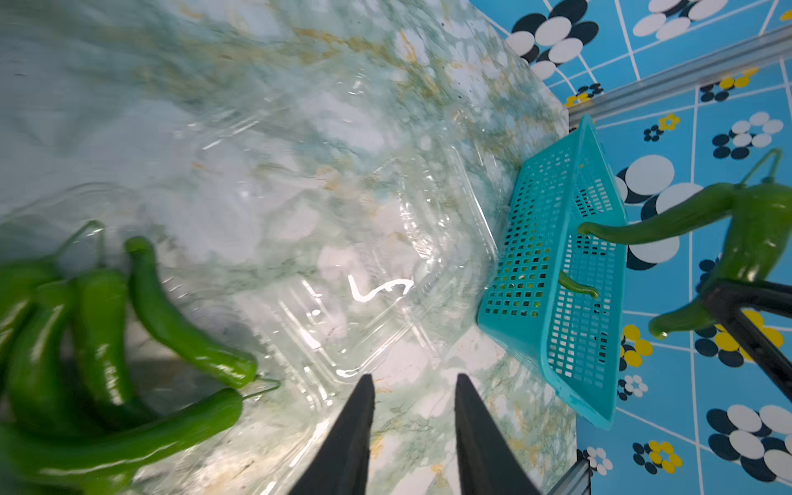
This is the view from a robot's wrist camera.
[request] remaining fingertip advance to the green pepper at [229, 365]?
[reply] About 5.2 cm.
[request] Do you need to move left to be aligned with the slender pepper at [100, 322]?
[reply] yes
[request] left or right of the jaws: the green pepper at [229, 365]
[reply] Left, that's it.
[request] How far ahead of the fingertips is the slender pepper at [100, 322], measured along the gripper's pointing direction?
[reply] The slender pepper at [100, 322]: 4.1 cm.
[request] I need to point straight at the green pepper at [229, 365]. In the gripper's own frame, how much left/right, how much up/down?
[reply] Move 10.8 cm left and 5.3 cm down.
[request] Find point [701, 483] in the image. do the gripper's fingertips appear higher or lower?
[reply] In the image, the gripper's fingertips appear higher than point [701, 483].
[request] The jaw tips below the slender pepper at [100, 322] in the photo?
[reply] Yes.
